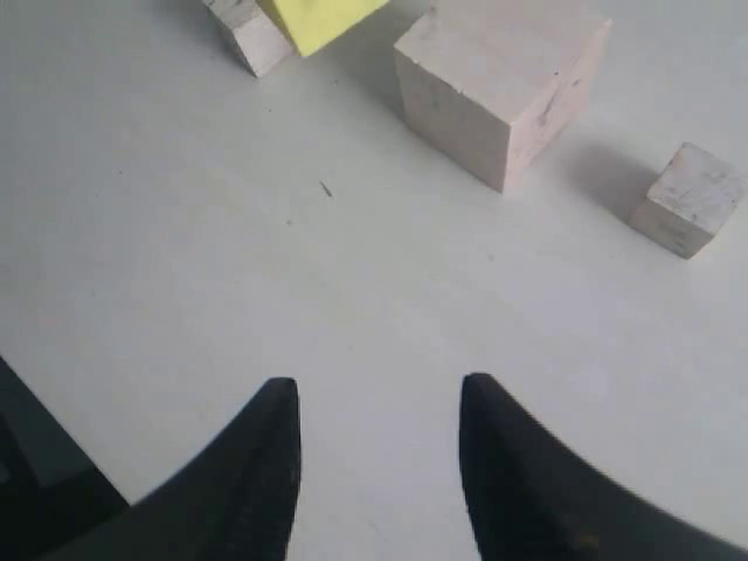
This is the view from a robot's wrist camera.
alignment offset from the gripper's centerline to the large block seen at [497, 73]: Right: 6.5cm, up: 5.9cm
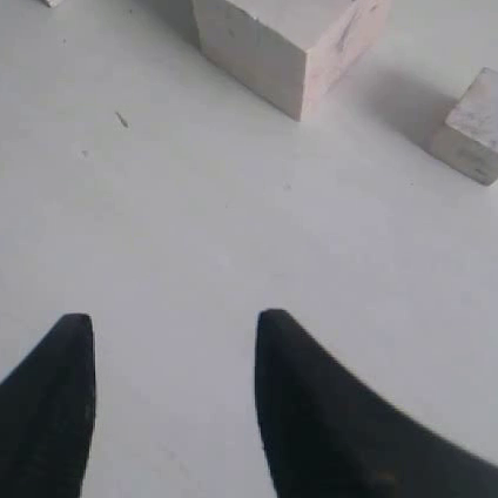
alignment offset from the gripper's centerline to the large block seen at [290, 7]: Right: 6.3cm, up: 5.9cm
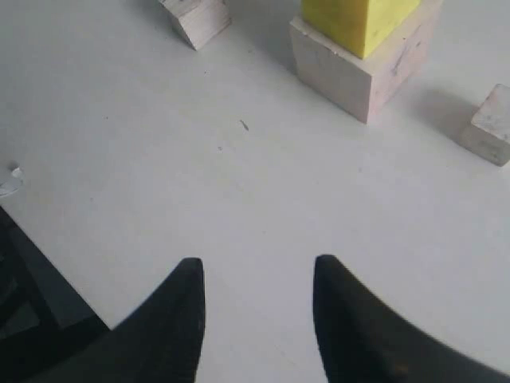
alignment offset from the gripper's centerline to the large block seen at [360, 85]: Right: 8.2cm, up: 3.3cm
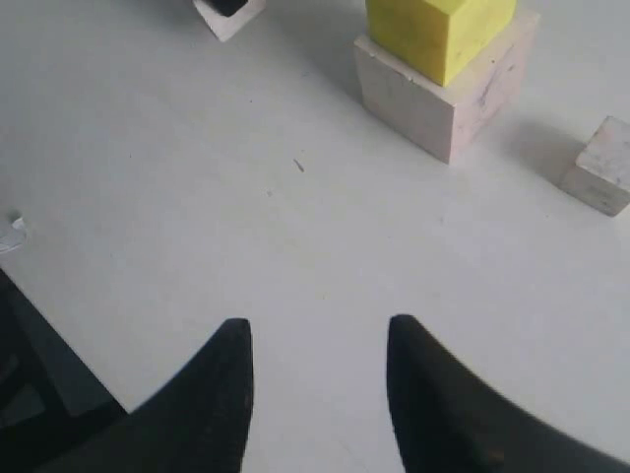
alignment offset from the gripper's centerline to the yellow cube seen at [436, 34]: Right: 6.4cm, up: 7.4cm
